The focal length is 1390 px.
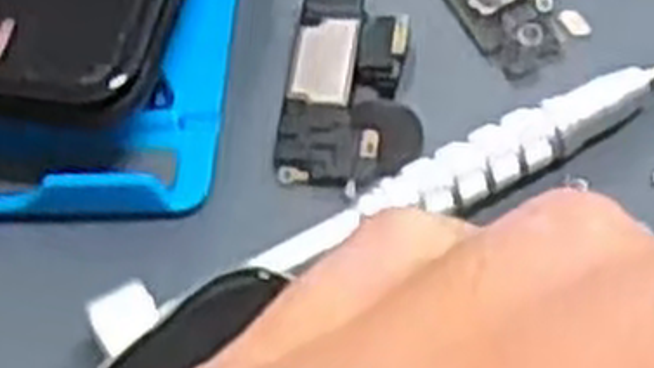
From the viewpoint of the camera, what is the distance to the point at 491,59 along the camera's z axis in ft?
0.82

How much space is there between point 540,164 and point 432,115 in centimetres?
2.4

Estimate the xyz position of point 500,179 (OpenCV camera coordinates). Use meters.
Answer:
(0.029, -0.001, 0.230)

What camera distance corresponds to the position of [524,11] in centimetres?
25.3

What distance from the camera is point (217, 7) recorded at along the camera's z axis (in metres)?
0.26

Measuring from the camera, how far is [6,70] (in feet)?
0.76

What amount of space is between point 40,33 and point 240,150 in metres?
0.04

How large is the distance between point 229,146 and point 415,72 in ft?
0.12

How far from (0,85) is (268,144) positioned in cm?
4.6

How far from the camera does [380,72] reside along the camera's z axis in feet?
0.82

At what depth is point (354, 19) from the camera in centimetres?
25.5

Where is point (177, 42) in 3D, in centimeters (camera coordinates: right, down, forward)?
(-2.7, -2.6, 25.9)

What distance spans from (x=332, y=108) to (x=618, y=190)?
0.172ft

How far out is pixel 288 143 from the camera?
24.6 centimetres

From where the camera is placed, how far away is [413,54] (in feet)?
0.83

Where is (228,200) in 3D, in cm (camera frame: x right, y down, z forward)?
(-1.7, 0.3, 24.4)

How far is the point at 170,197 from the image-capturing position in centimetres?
24.1

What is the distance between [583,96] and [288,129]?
0.171ft
